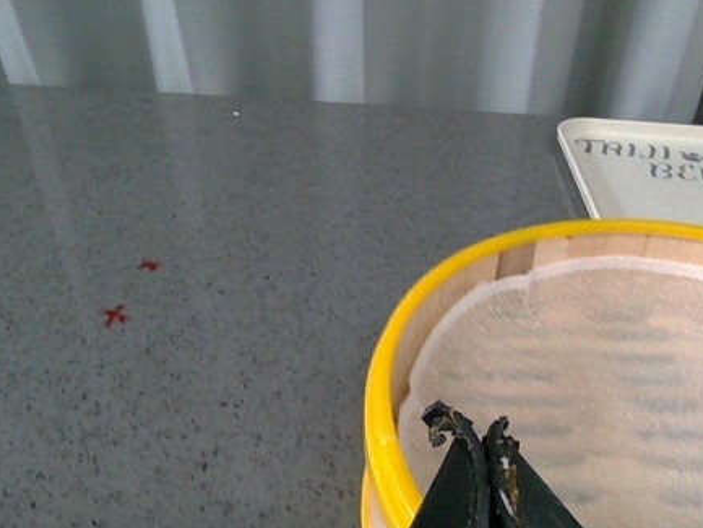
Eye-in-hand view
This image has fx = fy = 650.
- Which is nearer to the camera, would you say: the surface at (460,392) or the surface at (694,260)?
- The surface at (460,392)
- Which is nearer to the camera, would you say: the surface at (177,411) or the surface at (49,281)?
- The surface at (177,411)
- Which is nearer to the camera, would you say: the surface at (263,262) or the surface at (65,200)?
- The surface at (263,262)
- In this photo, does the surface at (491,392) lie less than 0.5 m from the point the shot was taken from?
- Yes
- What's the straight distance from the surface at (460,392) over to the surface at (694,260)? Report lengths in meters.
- 0.125 m
